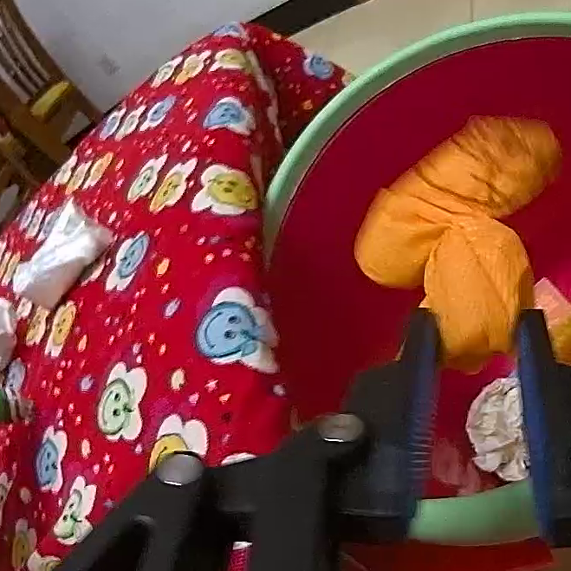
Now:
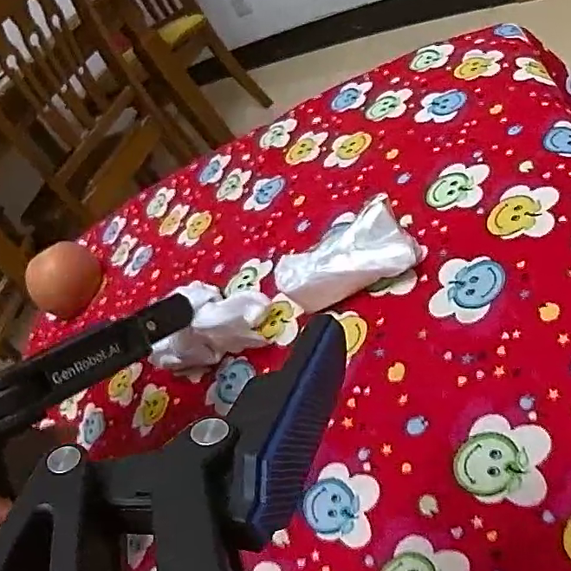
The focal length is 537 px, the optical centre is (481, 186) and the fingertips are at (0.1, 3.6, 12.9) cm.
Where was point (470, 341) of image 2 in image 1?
[119, 305]
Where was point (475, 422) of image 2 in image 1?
[111, 372]
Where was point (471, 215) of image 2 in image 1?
[145, 199]
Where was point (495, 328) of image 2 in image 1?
[133, 290]
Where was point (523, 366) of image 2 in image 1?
[140, 317]
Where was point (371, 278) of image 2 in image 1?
[76, 269]
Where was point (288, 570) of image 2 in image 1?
[30, 521]
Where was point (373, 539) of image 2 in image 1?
[62, 483]
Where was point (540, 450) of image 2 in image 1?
[140, 390]
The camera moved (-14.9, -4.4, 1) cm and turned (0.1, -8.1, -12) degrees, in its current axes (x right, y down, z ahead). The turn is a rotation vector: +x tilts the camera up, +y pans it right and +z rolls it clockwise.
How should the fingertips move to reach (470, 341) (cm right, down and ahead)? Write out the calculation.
In image 1: (119, 305)
Lens distortion: too large to triangulate
Depth ≈ 22.8 cm
Right of the camera ≈ -0.5 cm
Down from the camera ≈ 6.8 cm
From the fingertips = (right, down, depth) - fingertips = (-0.5, 6.8, 22.8) - (0.1, 3.6, 12.9) = (-0.6, 3.2, 9.9) cm
Between the fingers? no
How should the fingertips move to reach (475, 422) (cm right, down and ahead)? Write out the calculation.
In image 1: (111, 372)
Lens distortion: too large to triangulate
Depth ≈ 19.9 cm
Right of the camera ≈ -0.2 cm
Down from the camera ≈ 9.4 cm
From the fingertips = (right, down, depth) - fingertips = (-0.2, 9.4, 19.9) - (0.1, 3.6, 12.9) = (-0.3, 5.8, 7.0) cm
Between the fingers? no
